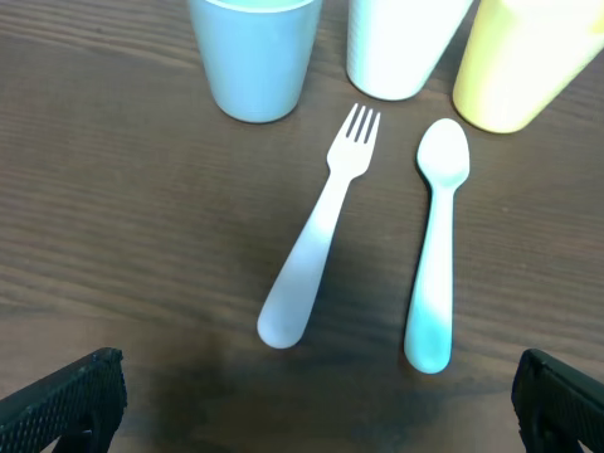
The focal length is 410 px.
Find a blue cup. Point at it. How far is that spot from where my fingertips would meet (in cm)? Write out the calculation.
Where the fingertips would meet: at (309, 372), depth ≈ 9.5 cm
Blue cup: at (256, 33), depth ≈ 19.7 cm
Ahead = object depth - fingertip depth = 19.7 - 9.5 = 10.2 cm
Right of the fingertips ≈ -2.7 cm
Down from the fingertips ≈ -12.8 cm
Distance = √(ahead² + right² + down²) = √(10.2² + (-2.7)² + (-12.8)²) = 16.6 cm
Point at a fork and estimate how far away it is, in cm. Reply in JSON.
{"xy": [283, 316], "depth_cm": 19.4}
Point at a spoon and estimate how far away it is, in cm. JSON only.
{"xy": [443, 155], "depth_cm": 25.3}
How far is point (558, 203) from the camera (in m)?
0.255
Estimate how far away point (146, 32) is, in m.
0.300
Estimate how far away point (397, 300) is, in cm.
20.9
